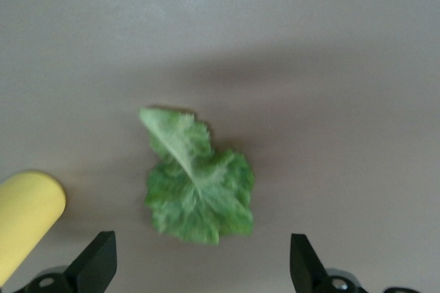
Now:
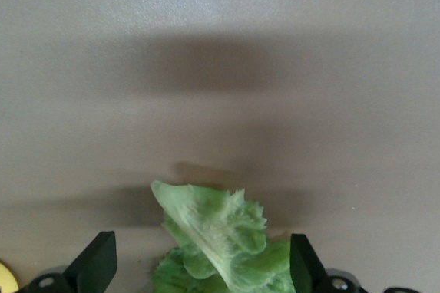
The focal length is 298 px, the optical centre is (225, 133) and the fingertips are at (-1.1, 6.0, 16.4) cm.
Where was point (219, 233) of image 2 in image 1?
[179, 141]
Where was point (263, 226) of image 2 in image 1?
[207, 137]
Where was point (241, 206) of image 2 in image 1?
[192, 124]
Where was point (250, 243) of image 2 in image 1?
[201, 149]
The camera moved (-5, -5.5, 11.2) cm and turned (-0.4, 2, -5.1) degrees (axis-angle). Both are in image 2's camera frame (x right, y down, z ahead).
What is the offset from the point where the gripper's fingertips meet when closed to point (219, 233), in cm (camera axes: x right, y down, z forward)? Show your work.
Match in image 1: (179, 141)
Lens distortion: small
Corrected for the turn = (179, 141) rotated by (0.4, -2, 5.1) degrees = (168, 134)
Parallax in y = 134 - 233 = -99 px
Pixels from centre = 134 - 133 = 1 px
Depth = (focal length * move down - pixels from centre * move ahead) / parallax = (298 * (-5.5) - 1 * 11.2) / (-99) = (-1639 - 11.2) / (-99) = -1650.2 / (-99) = 16.7 cm
Right of the camera = (x - centre x) * depth / focal length = (219 - 225) * 16.7 / 298 = -0.3 cm
Down from the camera = (y - centre y) * depth / focal length = (233 - 133) * 16.7 / 298 = 5.6 cm
From the fingertips = (right, down, depth) - fingertips = (-0.3, 5.6, 16.7) - (-1.1, 6.0, 16.4) = (0.8, -0.4, 0.3) cm
Between the fingers? yes
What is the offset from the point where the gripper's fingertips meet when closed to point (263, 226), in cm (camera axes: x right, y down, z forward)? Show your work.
Match in image 1: (207, 137)
Lens distortion: small
Corrected for the turn = (207, 137) rotated by (0.4, -2, 5.1) degrees = (196, 133)
Parallax in y = 133 - 226 = -93 px
Pixels from centre = 133 - 133 = 0 px
Depth = (focal length * move down - pixels from centre * move ahead) / parallax = (298 * (-5.5) - 0 * 11.2) / (-93) = (-1639 - 0) / (-93) = -1639 / (-93) = 17.6 cm
Right of the camera = (x - centre x) * depth / focal length = (263 - 225) * 17.6 / 298 = 2.2 cm
Down from the camera = (y - centre y) * depth / focal length = (226 - 133) * 17.6 / 298 = 5.5 cm
From the fingertips = (right, down, depth) - fingertips = (2.2, 5.5, 17.6) - (-1.1, 6.0, 16.4) = (3.3, -0.5, 1.2) cm
Between the fingers? maybe
